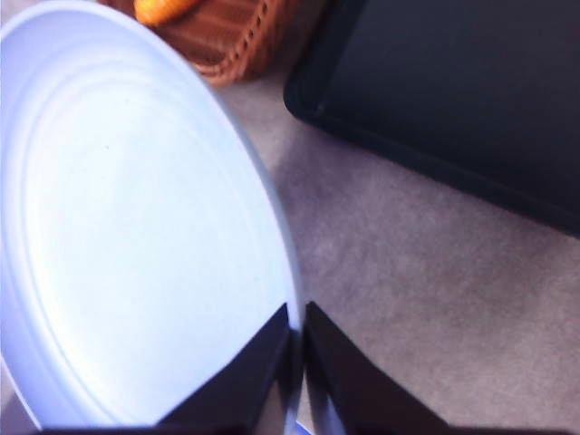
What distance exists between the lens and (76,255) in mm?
189

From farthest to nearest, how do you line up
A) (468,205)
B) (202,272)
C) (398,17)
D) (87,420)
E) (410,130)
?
(398,17)
(410,130)
(468,205)
(87,420)
(202,272)

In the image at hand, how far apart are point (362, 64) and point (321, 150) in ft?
0.236

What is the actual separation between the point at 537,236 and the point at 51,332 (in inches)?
10.66

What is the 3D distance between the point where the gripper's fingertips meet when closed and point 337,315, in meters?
0.171

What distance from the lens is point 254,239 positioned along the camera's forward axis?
12.7 centimetres

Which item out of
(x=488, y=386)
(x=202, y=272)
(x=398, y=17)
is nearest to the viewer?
(x=202, y=272)

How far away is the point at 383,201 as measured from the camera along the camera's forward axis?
0.947 ft

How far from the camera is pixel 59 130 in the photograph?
0.172 meters

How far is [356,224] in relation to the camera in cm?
29.4

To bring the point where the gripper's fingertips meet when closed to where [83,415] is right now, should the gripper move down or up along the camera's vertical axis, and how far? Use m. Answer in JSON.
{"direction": "down", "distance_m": 0.061}

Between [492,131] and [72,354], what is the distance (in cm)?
27.0

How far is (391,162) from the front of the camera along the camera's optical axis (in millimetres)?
292

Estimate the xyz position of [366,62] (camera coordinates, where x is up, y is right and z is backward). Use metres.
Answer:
(0.117, 0.053, -0.312)

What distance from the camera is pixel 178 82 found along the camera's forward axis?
128mm

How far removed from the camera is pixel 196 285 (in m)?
0.147

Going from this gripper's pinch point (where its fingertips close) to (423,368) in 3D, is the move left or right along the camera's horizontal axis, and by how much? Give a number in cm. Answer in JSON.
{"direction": "right", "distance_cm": 7.8}

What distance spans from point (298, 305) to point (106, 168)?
107 mm

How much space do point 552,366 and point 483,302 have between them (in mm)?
48

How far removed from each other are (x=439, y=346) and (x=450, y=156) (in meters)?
0.123

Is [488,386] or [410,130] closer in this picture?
[488,386]

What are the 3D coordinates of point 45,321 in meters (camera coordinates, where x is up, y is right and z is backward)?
(-0.052, -0.124, -0.202)

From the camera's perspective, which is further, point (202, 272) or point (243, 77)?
point (243, 77)

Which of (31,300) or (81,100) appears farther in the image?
(31,300)

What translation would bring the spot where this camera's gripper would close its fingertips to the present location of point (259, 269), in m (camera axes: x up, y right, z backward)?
(0.013, -0.013, -0.004)

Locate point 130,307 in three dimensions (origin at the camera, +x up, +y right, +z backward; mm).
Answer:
(-38, -70, -172)

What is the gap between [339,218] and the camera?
0.300 metres
